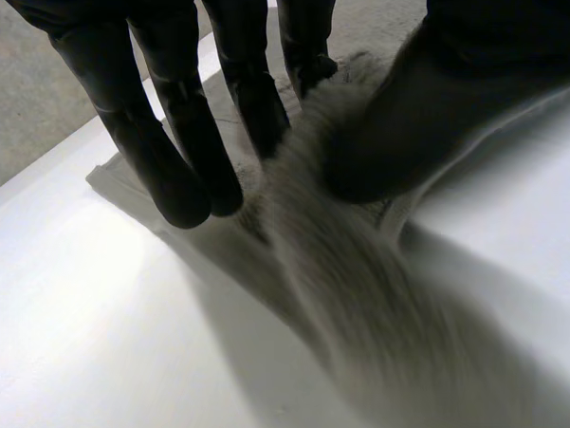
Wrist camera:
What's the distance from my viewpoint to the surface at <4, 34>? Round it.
Approximately 55 cm
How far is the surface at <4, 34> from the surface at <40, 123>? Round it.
Approximately 13 cm
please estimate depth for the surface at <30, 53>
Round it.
Approximately 58 cm
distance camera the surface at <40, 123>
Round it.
Approximately 61 cm
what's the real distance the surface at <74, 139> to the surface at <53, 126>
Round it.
Approximately 5 cm
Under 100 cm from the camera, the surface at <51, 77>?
Yep
